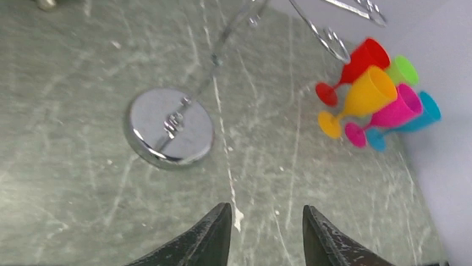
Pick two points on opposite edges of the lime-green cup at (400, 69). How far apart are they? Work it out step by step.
True size ~ 7.6 cm
Edge pixels: (393, 60), (412, 86)
Apparent size = sqrt((412 - 393)**2 + (86 - 60)**2) = 32 px
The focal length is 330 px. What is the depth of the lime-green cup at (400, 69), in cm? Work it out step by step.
Depth = focal length * true size / apparent size = 330 * 7.6 / 32 = 78.4 cm
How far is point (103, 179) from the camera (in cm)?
45.1
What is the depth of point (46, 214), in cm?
39.5
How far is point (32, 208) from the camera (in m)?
0.390
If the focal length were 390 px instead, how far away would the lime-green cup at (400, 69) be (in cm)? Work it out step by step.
Depth = focal length * true size / apparent size = 390 * 7.6 / 32 = 92.6 cm
